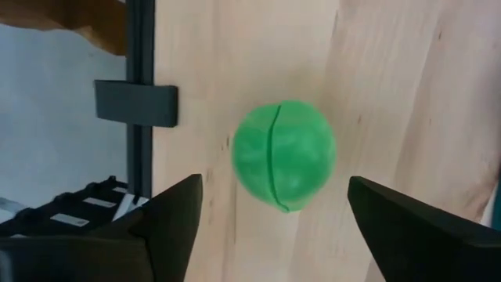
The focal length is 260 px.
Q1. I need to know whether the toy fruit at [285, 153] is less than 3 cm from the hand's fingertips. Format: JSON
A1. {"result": true}

